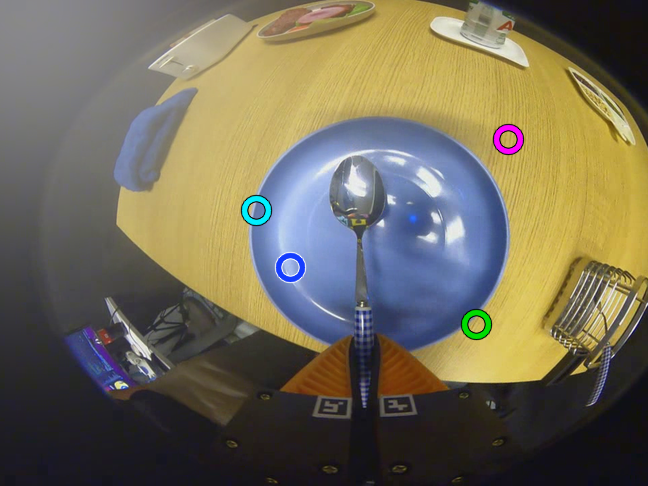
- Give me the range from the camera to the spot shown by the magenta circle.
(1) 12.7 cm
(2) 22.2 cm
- (1) 12.7 cm
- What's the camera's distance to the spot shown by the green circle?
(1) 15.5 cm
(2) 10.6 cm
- (1) 15.5 cm
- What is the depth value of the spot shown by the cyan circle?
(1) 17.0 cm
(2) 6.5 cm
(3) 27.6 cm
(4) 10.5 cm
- (1) 17.0 cm
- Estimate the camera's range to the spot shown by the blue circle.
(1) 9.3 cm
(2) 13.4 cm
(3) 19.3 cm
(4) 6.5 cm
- (3) 19.3 cm
